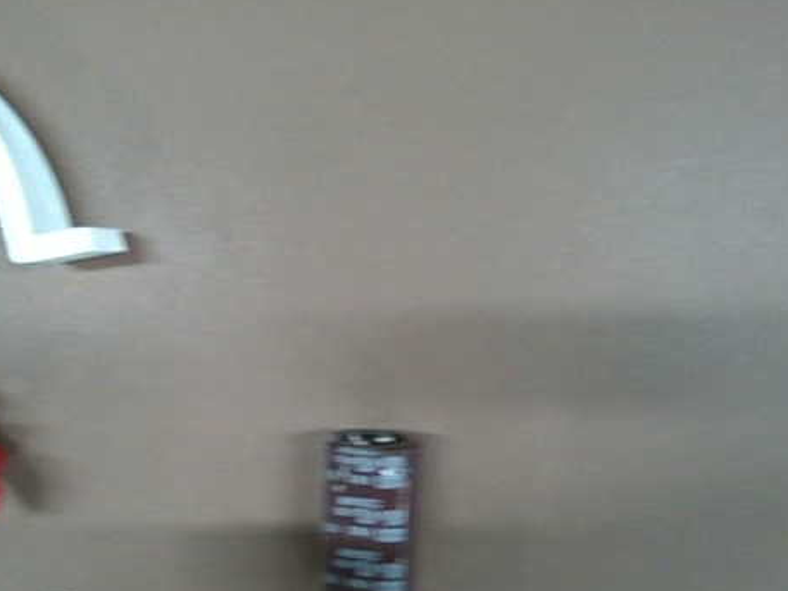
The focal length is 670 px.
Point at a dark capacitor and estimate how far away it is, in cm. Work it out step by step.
Position in the image: (371, 535)
Edges: (322, 534), (412, 538)
Size in the image = √((412 - 322)² + (538 - 534)²) = 90 px
True size ≈ 2.7 cm
Depth = focal length · true size / size in the image = 670 · 2.7 / 90 = 20.1 cm
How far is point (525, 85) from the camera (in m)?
0.204
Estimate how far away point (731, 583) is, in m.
0.221
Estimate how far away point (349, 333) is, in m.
0.217
